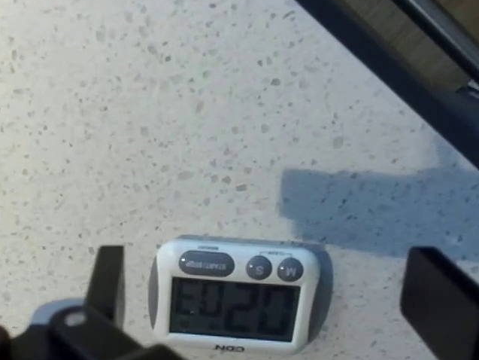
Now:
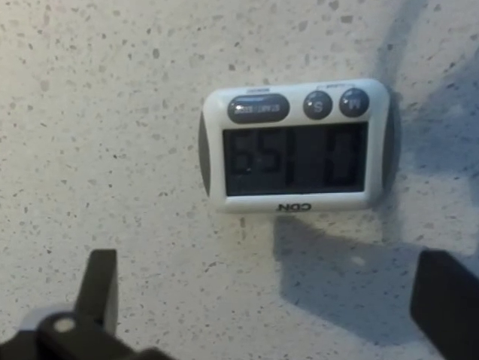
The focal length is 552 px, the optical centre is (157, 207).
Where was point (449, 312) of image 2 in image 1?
on the gripper
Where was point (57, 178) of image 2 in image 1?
hidden
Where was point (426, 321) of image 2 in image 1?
on the gripper
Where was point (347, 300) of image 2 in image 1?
out of view
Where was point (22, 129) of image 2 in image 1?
out of view
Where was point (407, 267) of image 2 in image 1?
out of view
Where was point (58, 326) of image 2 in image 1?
on the gripper
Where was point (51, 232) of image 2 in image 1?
out of view
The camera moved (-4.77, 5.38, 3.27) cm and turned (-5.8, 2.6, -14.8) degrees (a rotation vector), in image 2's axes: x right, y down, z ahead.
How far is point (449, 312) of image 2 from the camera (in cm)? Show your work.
Match in image 1: it moves with the camera, so can't triangulate
Estimated depth ~ 14.0 cm
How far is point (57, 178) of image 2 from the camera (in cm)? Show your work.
Match in image 1: hidden, so can't triangulate
Estimated depth ~ 29.3 cm
